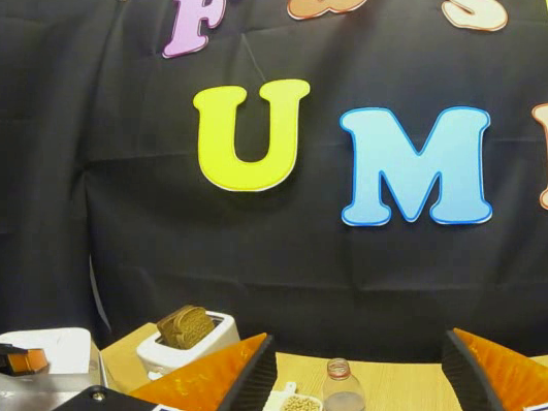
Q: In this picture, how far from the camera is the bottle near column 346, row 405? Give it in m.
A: about 0.385 m
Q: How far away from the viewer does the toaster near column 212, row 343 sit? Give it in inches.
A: about 22.6 in
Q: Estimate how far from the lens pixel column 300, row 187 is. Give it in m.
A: about 0.830 m
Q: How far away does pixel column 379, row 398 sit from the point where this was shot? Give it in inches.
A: about 21.1 in
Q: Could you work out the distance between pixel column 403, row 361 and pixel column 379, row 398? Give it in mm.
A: about 235 mm
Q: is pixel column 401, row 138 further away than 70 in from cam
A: no
